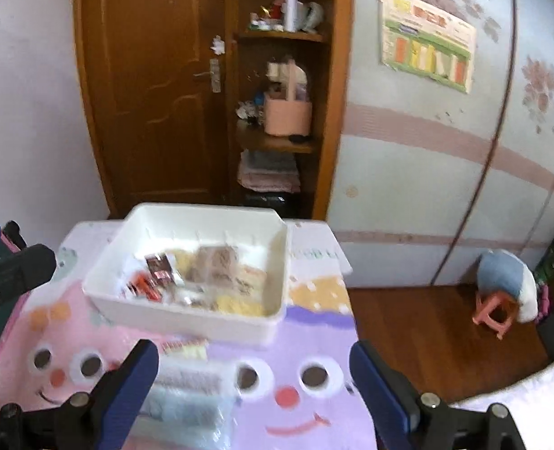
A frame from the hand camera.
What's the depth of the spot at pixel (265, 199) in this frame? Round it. The depth is 1.3 m.
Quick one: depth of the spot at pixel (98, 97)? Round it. I'd estimate 1.2 m.
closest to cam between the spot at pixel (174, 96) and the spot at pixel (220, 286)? The spot at pixel (220, 286) is closest.
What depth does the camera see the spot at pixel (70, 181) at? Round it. About 1.2 m from the camera.
